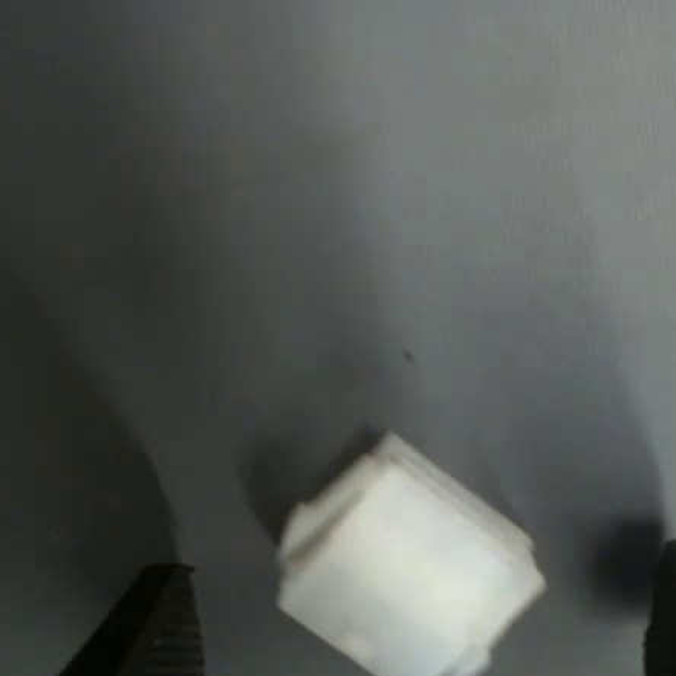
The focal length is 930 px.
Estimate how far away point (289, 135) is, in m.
0.112
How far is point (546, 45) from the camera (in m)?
0.110
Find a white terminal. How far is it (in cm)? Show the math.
Position in the image: (409, 585)
Edge pixels: (309, 500), (498, 642)
Apparent size = sqrt((498 - 309)^2 + (642 - 500)^2) = 236 px
True size ≈ 3.0 cm
Depth = focal length * true size / apparent size = 930 * 3.0 / 236 = 11.8 cm
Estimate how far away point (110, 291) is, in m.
0.117
